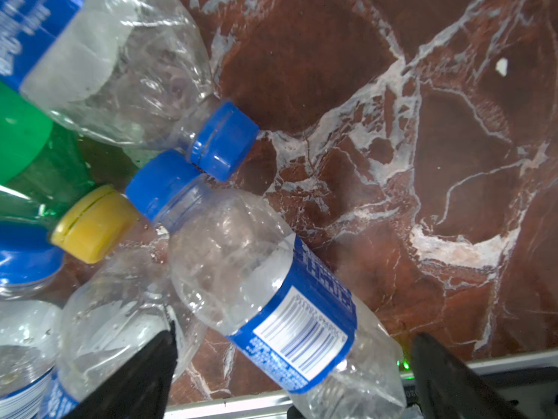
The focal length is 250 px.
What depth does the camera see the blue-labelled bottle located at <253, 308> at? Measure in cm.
9.1 cm
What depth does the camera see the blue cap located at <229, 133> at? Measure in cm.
10.3 cm
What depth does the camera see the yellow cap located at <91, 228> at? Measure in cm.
10.5 cm
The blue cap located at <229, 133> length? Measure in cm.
2.8 cm
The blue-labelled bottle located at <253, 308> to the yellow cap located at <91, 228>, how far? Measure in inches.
2.9 in
